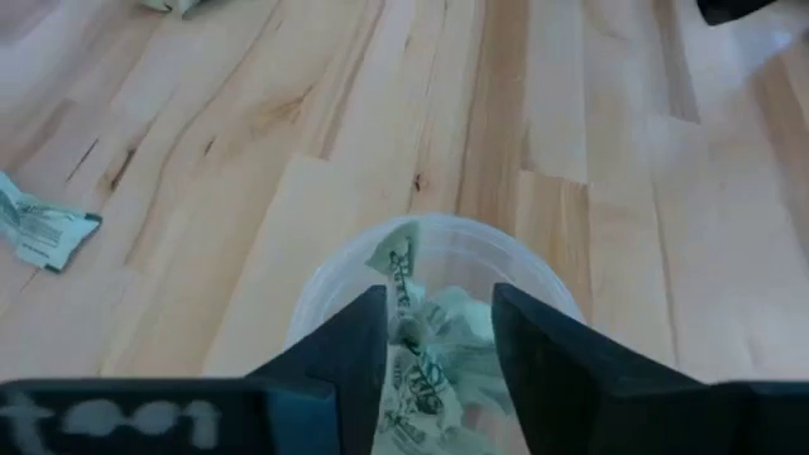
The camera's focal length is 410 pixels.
Suppose a toss meant for the loose sachet @ (38, 228) hit the cup @ (436, 271) instead. Did it go wide to the left or right of the target, as seen by the camera? Answer: right
Someone behind the camera is looking at the loose sachet @ (38, 228). Which way should they turn their head to see the cup @ (436, 271), right or left? Answer: right
